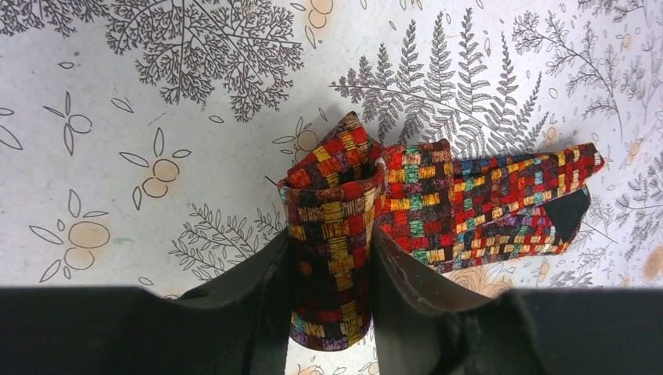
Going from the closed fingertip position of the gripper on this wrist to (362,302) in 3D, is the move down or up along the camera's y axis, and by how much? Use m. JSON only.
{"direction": "down", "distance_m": 0.023}

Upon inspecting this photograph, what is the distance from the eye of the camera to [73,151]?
119 mm

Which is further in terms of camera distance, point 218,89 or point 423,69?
point 423,69

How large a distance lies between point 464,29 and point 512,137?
3.04 inches

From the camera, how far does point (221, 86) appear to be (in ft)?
0.44

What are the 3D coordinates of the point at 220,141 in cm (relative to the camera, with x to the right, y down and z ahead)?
(-4.7, -2.1, 14.0)

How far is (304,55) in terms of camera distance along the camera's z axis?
14.6 cm

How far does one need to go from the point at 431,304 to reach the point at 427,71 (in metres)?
0.14

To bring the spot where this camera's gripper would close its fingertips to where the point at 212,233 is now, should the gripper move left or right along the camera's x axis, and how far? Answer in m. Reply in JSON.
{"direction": "left", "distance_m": 0.053}

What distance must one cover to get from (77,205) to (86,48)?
55mm

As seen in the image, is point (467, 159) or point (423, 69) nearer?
point (423, 69)

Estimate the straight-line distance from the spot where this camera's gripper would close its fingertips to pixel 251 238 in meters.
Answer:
0.04

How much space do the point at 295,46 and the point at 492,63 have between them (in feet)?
0.39

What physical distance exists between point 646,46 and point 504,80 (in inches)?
5.98

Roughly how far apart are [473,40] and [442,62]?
0.077ft

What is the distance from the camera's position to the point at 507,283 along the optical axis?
0.821 ft

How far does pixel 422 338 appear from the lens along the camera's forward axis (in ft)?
0.19

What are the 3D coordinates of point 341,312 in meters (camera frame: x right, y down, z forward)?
(0.002, 0.044, 0.123)

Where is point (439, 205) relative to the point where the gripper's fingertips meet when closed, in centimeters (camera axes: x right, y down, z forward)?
(5.4, -1.1, 2.4)

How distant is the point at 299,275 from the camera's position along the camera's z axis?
0.399ft

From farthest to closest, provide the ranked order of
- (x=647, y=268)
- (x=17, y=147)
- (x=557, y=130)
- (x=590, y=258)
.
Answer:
(x=647, y=268) > (x=590, y=258) > (x=557, y=130) > (x=17, y=147)

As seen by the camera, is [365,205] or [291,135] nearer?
[365,205]

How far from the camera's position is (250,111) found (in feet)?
0.47

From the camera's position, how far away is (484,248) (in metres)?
0.21

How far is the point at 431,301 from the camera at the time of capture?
6.8 centimetres

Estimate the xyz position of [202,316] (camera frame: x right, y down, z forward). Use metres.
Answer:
(-0.017, 0.017, 0.044)

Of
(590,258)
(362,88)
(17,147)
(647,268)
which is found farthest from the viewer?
(647,268)
